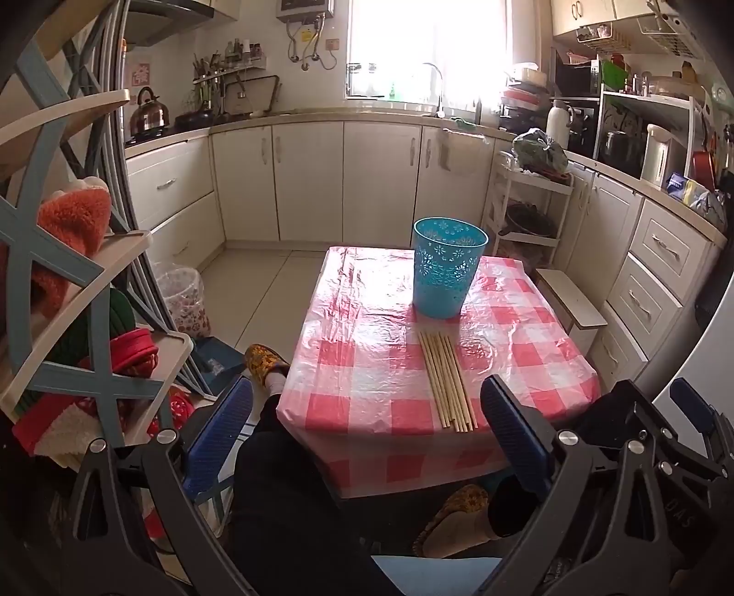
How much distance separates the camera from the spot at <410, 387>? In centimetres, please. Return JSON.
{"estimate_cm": 38.6}
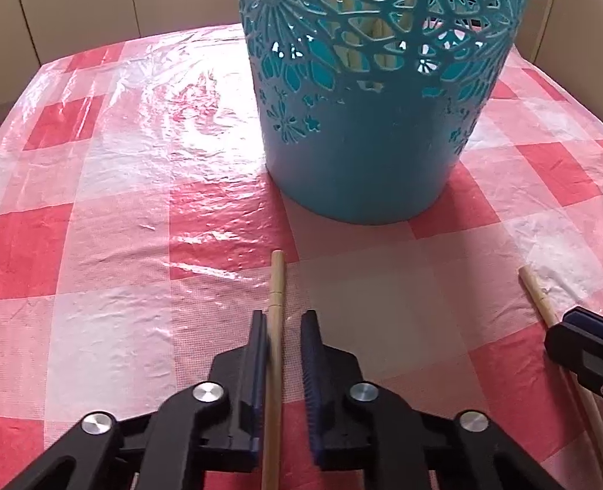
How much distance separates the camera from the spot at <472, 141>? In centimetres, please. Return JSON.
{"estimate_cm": 20.8}
